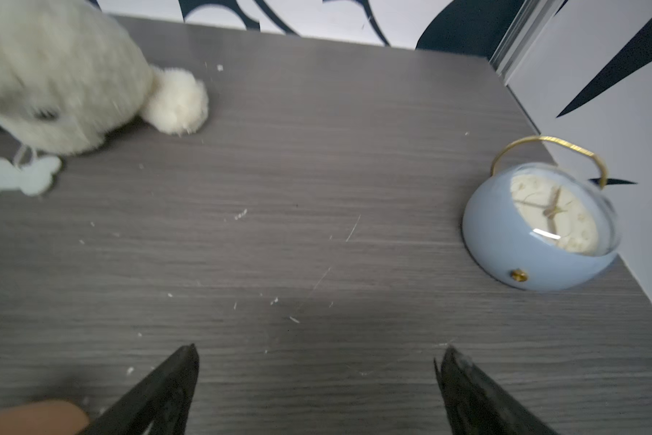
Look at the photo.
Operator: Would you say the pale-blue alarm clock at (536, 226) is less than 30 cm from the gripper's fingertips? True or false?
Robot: true
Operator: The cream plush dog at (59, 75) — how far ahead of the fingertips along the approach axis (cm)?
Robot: 10.6
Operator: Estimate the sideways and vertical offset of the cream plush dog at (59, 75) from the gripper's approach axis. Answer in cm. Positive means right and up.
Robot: -16.5, 9.5
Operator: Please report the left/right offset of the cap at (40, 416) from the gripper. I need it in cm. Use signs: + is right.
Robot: -12.9
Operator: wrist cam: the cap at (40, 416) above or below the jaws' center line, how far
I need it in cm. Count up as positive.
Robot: -3.5
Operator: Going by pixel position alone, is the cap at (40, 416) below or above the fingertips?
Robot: below
